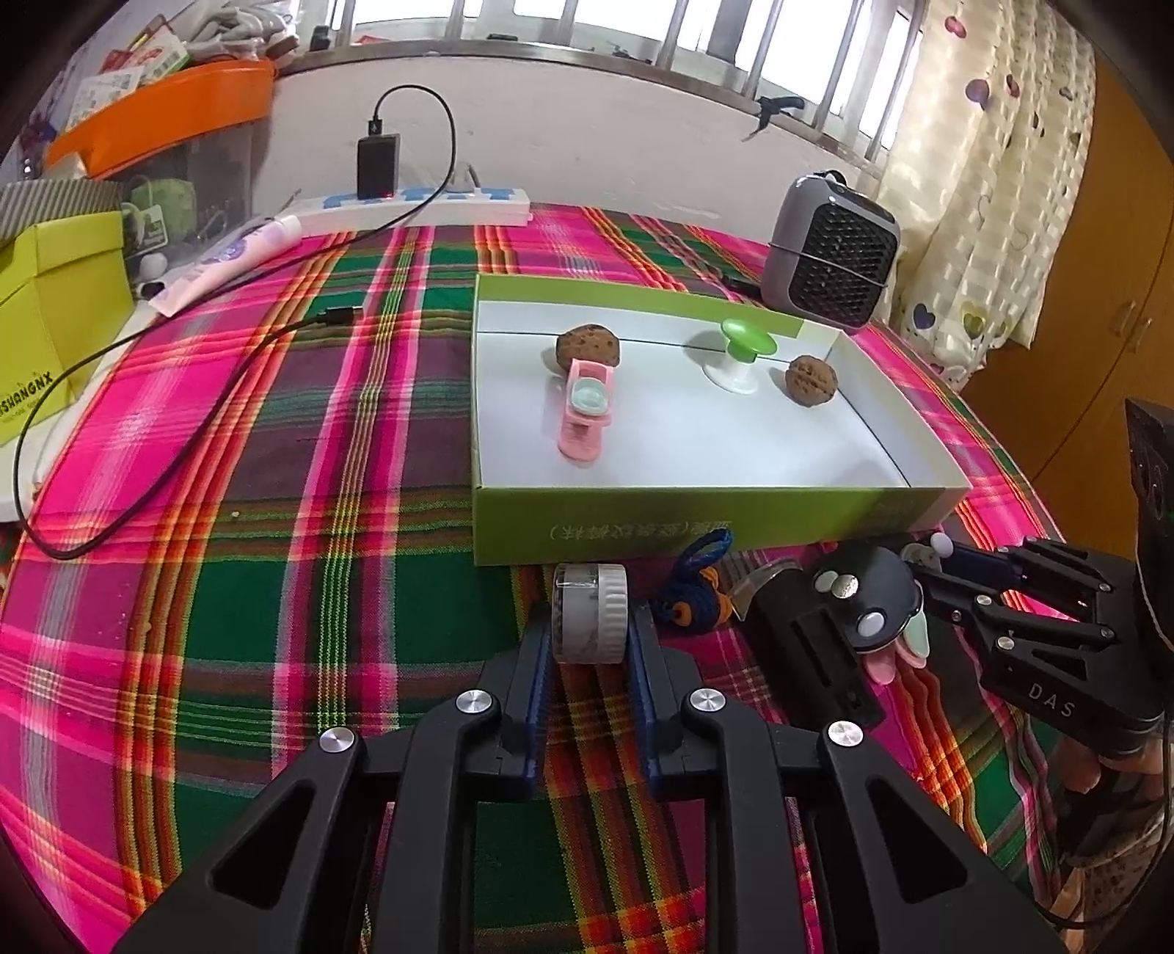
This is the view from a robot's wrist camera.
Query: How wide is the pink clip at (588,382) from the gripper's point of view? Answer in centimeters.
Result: 1.8
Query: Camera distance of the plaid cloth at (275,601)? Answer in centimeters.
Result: 11.5
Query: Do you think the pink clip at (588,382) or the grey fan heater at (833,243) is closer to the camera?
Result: pink clip
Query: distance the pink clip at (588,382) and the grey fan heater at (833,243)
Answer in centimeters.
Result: 27.2
